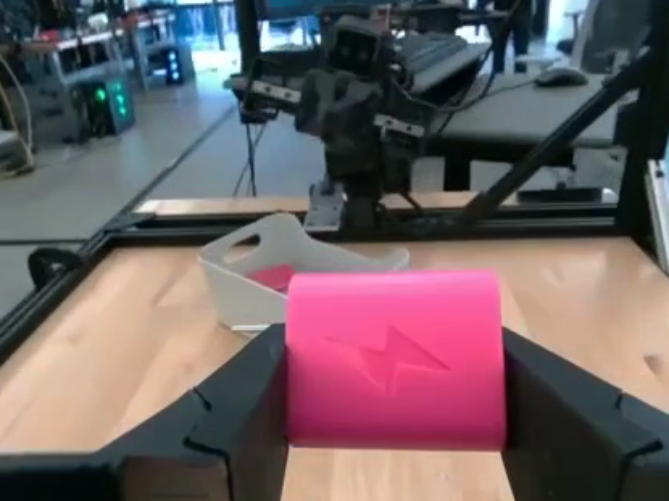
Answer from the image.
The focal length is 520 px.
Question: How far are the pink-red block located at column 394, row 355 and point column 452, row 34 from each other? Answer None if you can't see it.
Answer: 148cm

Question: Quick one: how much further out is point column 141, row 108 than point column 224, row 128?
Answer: 77cm

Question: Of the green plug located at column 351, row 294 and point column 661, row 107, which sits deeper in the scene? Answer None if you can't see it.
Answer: None

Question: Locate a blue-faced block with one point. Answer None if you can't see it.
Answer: None

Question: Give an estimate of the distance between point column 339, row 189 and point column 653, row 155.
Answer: 41cm

